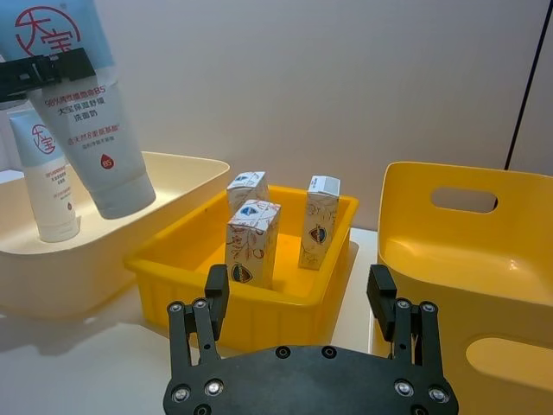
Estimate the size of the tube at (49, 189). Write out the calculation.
Physical span ≈ 17.3 cm
Endpoints: (30, 110), (62, 239)
Span in pixels = √((62 - 30)² + (239 - 110)²) = 133 px
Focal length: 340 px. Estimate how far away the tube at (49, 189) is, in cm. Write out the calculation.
Depth = focal length × physical span / span in pixels = 340 × 17.3 / 133 = 44.2 cm
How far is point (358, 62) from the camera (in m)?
0.452
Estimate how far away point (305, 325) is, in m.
0.254
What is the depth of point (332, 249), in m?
0.322
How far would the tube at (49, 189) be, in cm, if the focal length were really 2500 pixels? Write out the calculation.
Depth = focal length × physical span / span in pixels = 2500 × 17.3 / 133 = 325.2 cm
